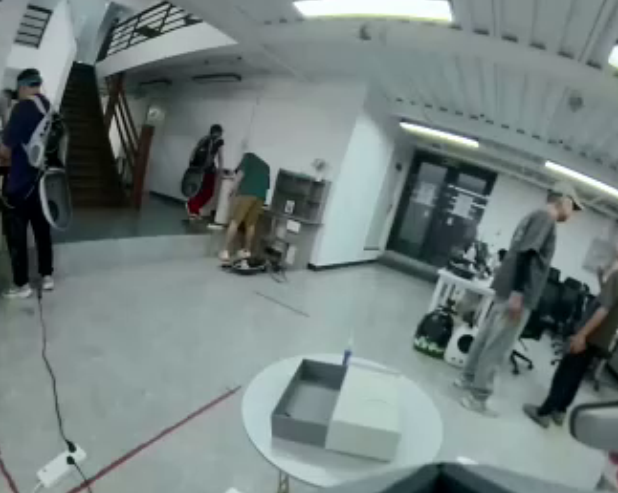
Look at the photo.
Operator: What depth would a depth sensor at the camera report for the spot at (467, 86) in cm? No need to be exact.
Robot: Roughly 341 cm from the viewpoint.
Operator: Find the distance between the spot at (441, 333) and the camera. (Unit: cm) No need to be exact.
Robot: Somewhere near 255 cm.
Operator: Need depth of the spot at (462, 262) from the camera. (Unit: cm) No need to be exact.
Robot: Its depth is about 299 cm.
Operator: In three-dimensional space, how far apart are the spot at (467, 86) and the spot at (165, 285) in cm? No need to be exact.
Robot: Estimated: 434 cm.
Operator: what's the gap in depth from the spot at (165, 285) to the spot at (316, 73)
(Unit: cm) No need to be exact.
Robot: Approximately 156 cm.
Operator: Report the depth value at the spot at (460, 258). (Unit: cm) No need to be exact.
Robot: 312 cm.
Operator: How far does the spot at (513, 171) lie from the point of view of this shot in cm? No need to be exact.
Robot: 471 cm, roughly.
